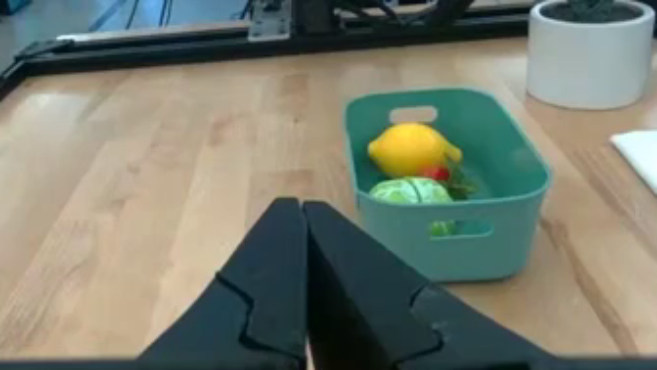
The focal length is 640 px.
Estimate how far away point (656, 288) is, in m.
0.332
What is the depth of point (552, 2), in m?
0.566
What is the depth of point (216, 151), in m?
0.546
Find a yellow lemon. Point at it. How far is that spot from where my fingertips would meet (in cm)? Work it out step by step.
Where the fingertips would meet: at (308, 235), depth ≈ 11.0 cm
Yellow lemon: at (411, 147), depth ≈ 41.3 cm
Ahead = object depth - fingertip depth = 41.3 - 11.0 = 30.3 cm
Right of the fingertips ≈ 9.5 cm
Down from the fingertips ≈ -0.4 cm
Total distance = √(ahead² + right² + down²) = √(30.3² + 9.5² + (-0.4)²) = 31.8 cm
